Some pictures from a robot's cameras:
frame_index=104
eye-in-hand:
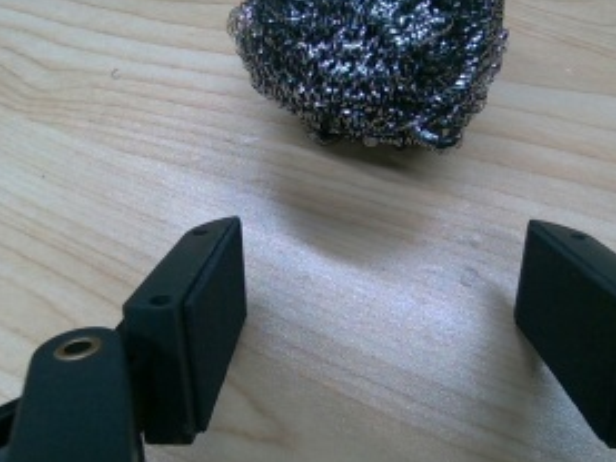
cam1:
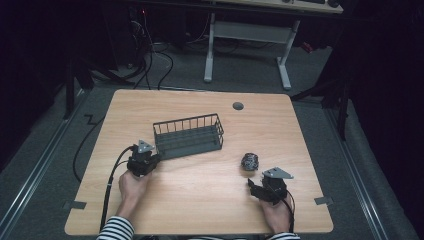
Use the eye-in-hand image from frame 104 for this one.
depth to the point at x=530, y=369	0.098m
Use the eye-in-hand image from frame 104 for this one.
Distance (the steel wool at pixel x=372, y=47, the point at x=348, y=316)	0.057m
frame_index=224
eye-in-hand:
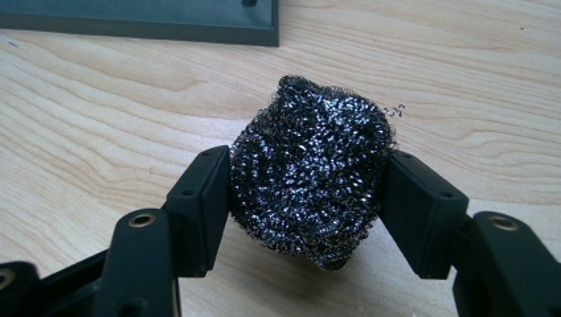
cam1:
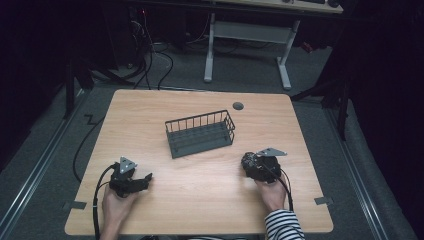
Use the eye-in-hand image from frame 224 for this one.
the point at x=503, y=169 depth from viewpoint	0.138m
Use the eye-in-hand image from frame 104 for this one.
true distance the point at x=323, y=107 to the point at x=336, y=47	0.010m
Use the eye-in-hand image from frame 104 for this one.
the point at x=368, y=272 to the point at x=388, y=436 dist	0.036m
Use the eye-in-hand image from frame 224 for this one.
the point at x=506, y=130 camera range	0.149m
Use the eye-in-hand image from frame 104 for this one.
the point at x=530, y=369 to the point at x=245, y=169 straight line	0.083m
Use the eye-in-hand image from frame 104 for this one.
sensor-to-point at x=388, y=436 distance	0.094m
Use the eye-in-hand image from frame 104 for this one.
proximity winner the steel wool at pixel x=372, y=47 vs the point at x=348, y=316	the steel wool at pixel x=372, y=47
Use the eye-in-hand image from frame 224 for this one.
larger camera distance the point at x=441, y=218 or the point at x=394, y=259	the point at x=394, y=259
